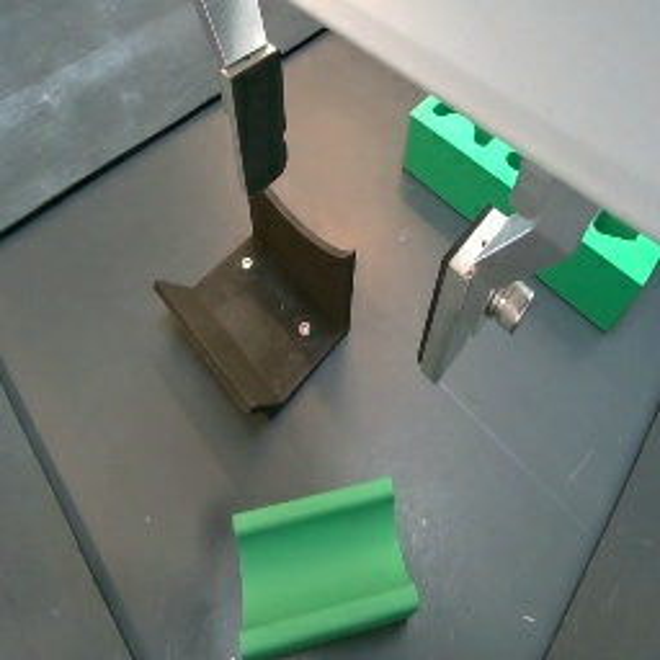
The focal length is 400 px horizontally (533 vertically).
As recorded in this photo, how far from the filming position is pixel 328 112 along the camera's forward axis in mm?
479

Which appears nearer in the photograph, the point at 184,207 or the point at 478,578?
the point at 478,578

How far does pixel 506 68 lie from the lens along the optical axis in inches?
2.59

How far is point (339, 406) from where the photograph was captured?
1.031 feet

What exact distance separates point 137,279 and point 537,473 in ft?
1.16

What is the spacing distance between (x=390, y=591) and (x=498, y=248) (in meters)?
0.18

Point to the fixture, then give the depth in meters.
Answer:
(259, 315), 0.342 meters

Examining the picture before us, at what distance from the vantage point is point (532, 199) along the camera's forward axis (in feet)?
0.30

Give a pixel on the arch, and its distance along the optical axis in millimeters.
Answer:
(323, 568), 245 millimeters

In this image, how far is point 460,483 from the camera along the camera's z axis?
11.36 inches

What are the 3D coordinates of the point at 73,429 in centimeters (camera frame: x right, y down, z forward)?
(-19.0, 5.7, 30.4)

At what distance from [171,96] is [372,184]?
0.24 m

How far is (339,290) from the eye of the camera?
0.31 m

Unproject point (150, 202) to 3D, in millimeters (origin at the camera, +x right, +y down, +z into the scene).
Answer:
(-176, -98, 411)

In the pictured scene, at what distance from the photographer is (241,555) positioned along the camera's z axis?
9.65 inches

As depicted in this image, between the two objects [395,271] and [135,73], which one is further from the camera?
[135,73]

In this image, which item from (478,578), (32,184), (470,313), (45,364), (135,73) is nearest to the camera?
(470,313)

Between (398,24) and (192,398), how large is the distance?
11.02 inches

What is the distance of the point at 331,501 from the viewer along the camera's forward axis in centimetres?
24.8
